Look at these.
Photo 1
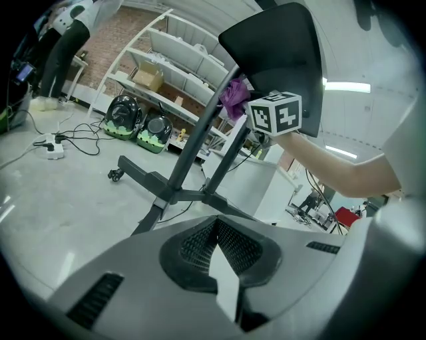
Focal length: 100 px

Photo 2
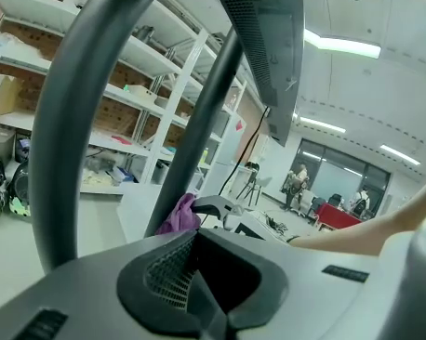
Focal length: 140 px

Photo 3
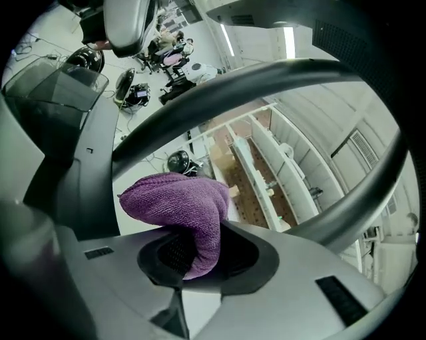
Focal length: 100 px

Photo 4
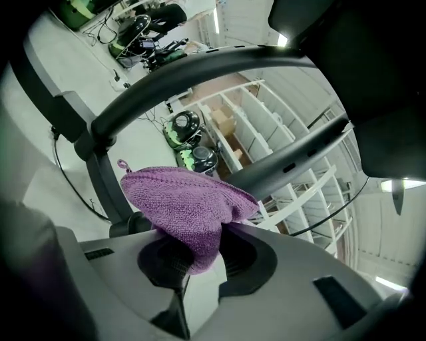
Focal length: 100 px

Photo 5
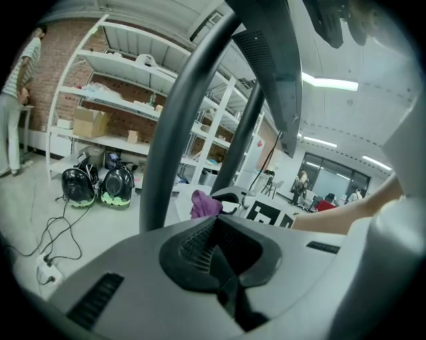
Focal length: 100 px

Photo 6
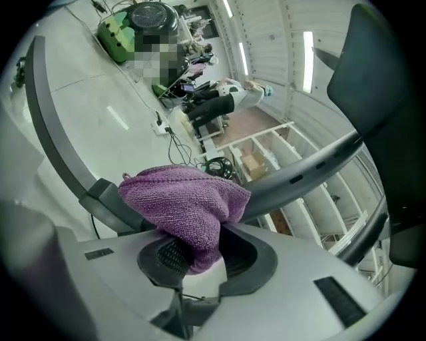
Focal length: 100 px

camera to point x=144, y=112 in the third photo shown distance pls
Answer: approximately 119.9 centimetres
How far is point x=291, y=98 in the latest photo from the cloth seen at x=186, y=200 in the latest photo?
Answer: approximately 365.7 centimetres
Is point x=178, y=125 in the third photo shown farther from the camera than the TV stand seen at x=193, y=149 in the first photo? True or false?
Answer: false
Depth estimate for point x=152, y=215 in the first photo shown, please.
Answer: approximately 20.6 centimetres
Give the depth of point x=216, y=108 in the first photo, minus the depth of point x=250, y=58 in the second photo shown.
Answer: 10.9 centimetres
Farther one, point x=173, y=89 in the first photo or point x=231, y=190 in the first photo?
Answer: point x=173, y=89 in the first photo
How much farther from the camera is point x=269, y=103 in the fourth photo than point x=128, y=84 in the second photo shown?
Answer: 29.2 centimetres
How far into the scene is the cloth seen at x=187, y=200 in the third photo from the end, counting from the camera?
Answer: approximately 8.2 centimetres
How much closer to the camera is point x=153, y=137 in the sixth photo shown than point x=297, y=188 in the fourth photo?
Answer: 89.9 centimetres
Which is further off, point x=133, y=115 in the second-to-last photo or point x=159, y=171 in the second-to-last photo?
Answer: point x=133, y=115 in the second-to-last photo
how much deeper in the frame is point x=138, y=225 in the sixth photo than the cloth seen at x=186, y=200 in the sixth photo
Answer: approximately 5.2 centimetres
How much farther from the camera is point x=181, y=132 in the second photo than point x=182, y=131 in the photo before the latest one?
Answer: 204.2 centimetres
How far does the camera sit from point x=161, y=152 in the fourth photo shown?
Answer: approximately 73.3 centimetres
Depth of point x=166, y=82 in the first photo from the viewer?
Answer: approximately 135.9 centimetres
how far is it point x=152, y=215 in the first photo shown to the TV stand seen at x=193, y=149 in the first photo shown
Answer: approximately 21.6 centimetres
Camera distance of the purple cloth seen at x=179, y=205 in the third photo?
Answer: approximately 7.6 centimetres
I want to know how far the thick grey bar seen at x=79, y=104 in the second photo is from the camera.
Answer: approximately 6.7 centimetres
